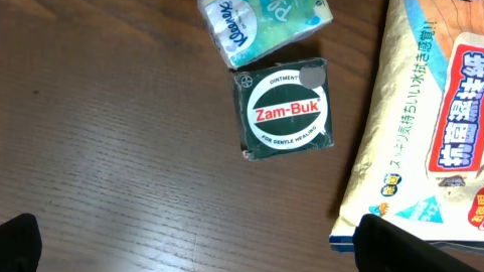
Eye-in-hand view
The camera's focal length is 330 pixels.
Q1. Right or left: which way to slide the gripper toward the green packet located at (265, 8)?
A1. right

Q2. Compute the distance along the gripper's forward axis from the finger tips to the green packet located at (265, 8). (Unit: millimetres)
A2. 142mm

Q3. Along the tool's up/down axis, how far is the green packet located at (265, 8) from the gripper's pointing line (millimetres)?
A3. up by 44mm

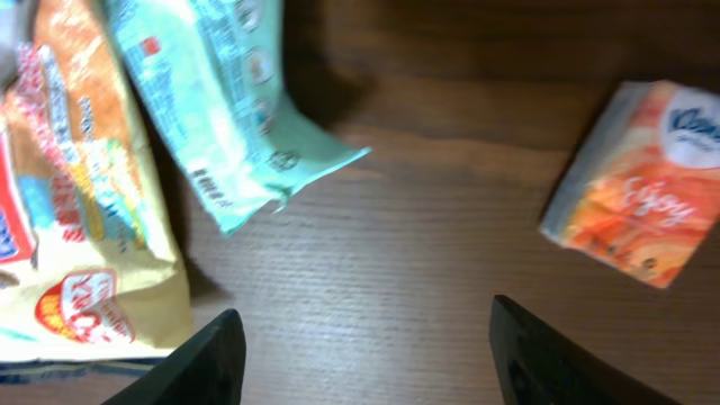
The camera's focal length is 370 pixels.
Q4. Right or left: which way to slide the gripper toward the barcode located at (206, 183)?
A4. left

Q5. Compute the distance along the gripper's forward axis from the finger tips to the barcode located at (206, 183). (Unit: millimetres)
A5. 64mm

Q6. Along the tool's up/down axis, how far is the barcode located at (206, 183) from the gripper's pointing line (millimetres)?
A6. up by 16mm

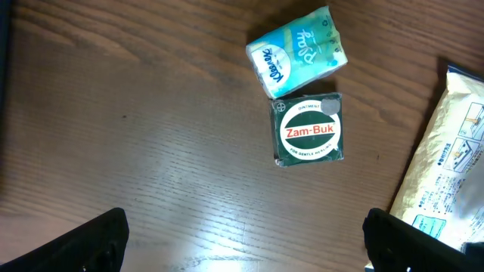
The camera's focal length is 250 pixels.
Q7. Right or left: which way to slide the gripper toward the teal tissue pack?
A7. right

Q8. Compute the distance along the gripper's forward axis from the finger tips to the green Zam-Buk box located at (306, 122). (Unit: millimetres)
A8. 136mm

Q9. Along the tool's up/down axis, how far is the teal tissue pack from the gripper's pointing line (millimetres)?
A9. up by 44mm

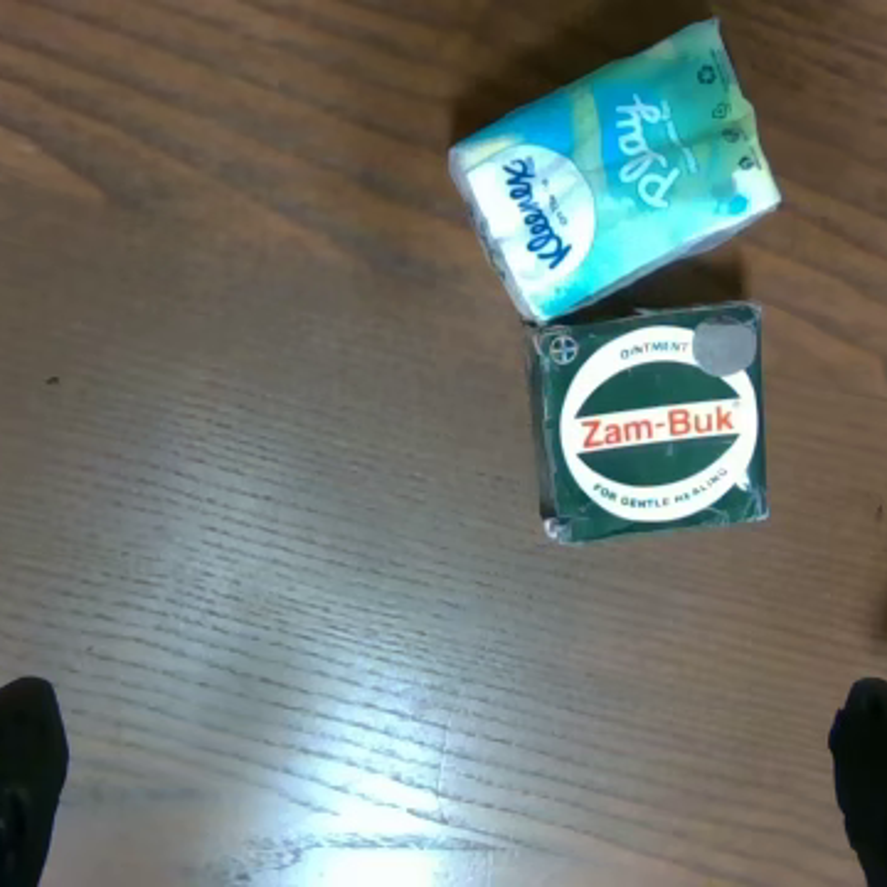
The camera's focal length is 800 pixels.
Q10. Right or left: which way to slide the gripper toward the green Zam-Buk box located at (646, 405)?
A10. right

Q11. Compute the distance along the gripper's forward axis from the finger tips to the green Zam-Buk box. (Unit: millimetres)
A11. 135mm

Q12. Along the tool's up/down axis, how far is the teal tissue pack from the gripper's pointing line (millimetres)?
A12. up by 44mm

